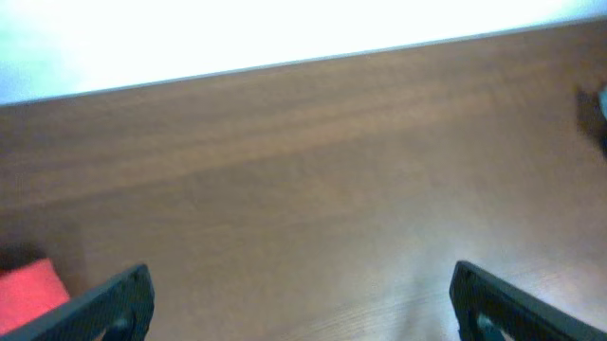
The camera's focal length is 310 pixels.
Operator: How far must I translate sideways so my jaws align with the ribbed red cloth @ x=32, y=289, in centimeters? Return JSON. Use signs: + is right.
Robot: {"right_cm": -28.9}
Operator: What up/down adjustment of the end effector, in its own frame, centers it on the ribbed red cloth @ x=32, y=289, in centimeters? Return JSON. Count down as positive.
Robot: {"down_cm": 18.4}
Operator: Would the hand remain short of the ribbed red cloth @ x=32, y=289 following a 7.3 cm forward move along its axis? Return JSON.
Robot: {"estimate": true}
